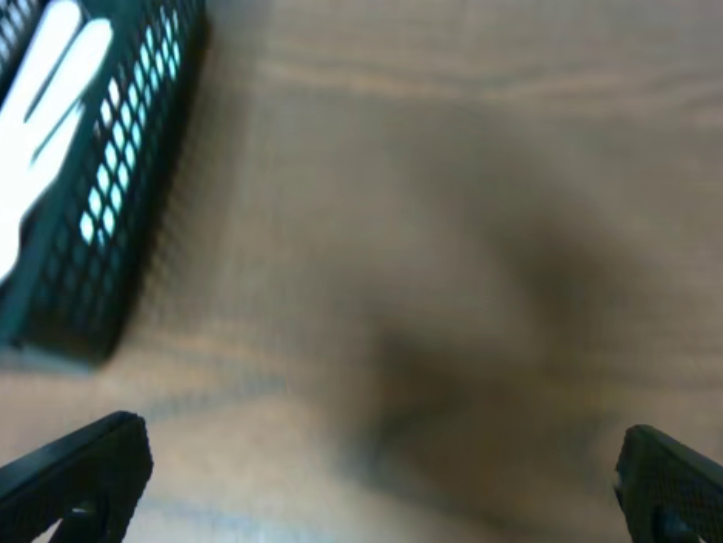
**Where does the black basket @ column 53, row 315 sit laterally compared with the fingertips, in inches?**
left: 4.8

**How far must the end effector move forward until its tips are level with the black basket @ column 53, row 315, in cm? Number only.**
9.1

